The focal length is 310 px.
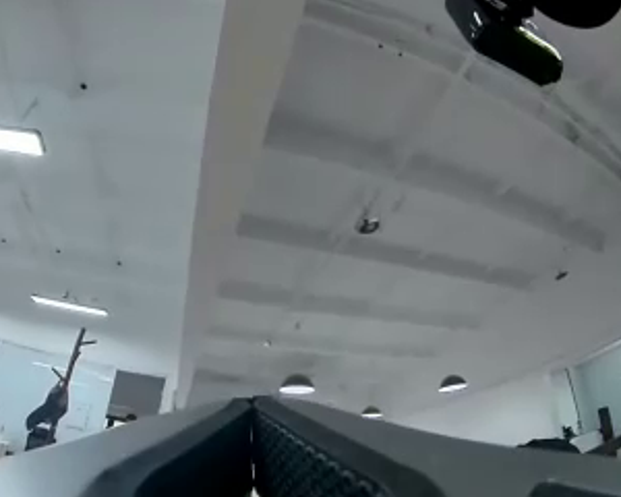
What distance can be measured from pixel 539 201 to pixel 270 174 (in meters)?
3.24

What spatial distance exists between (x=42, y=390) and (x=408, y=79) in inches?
258.49

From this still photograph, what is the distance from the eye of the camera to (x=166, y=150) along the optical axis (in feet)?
8.73

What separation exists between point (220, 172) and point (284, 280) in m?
3.45

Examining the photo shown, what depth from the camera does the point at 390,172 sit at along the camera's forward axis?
9.737 ft

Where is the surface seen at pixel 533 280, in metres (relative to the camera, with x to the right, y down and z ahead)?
(4.074, 0.567, 5.274)

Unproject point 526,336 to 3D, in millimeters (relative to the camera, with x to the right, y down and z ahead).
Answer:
(4199, 1649, 5497)

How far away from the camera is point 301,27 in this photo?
1913 millimetres

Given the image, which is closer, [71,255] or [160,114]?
[160,114]

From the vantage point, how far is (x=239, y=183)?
1.27m

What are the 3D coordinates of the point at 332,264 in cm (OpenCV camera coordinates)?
(30.0, 21.2, 430.2)

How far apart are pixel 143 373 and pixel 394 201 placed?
482.6cm

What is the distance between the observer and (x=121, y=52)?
185.6cm

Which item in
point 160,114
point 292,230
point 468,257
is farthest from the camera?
point 468,257

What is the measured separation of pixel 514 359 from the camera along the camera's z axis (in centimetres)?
563.0

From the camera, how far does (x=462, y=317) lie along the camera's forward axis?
6.05m

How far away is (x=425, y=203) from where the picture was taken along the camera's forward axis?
349.2 centimetres

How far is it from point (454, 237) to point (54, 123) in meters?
4.70

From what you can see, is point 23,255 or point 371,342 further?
point 371,342

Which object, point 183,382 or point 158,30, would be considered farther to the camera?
point 183,382

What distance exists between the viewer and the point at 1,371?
11.566 ft

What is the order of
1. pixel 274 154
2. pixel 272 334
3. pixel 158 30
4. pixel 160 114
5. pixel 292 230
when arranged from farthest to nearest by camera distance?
pixel 272 334, pixel 292 230, pixel 274 154, pixel 160 114, pixel 158 30

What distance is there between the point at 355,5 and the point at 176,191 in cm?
242.0
